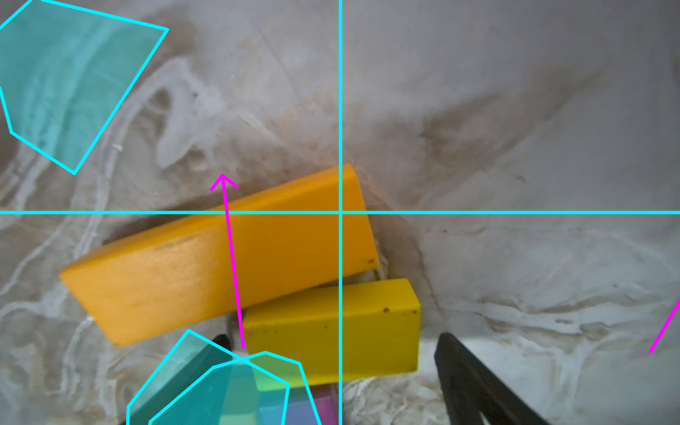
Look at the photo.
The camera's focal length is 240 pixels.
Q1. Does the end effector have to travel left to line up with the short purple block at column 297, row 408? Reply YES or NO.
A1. YES

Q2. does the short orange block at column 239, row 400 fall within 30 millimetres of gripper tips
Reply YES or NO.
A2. NO

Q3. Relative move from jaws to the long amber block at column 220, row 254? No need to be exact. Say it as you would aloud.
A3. thirty-four millimetres to the left, forty-six millimetres up and six millimetres back

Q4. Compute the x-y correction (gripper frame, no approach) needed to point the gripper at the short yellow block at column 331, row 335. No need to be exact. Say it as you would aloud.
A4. two millimetres to the left and fourteen millimetres up

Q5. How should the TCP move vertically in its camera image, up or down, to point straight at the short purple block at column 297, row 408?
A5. down

